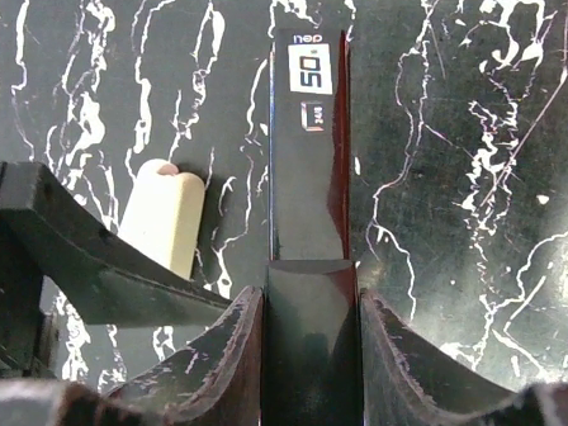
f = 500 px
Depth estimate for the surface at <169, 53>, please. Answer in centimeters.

35.5

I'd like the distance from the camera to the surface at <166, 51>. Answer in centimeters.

35.7

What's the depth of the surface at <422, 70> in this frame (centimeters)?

27.0

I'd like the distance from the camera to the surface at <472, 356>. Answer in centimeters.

26.2

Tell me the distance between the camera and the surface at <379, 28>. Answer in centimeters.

28.2

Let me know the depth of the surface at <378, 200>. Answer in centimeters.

28.5

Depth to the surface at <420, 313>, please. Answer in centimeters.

27.5

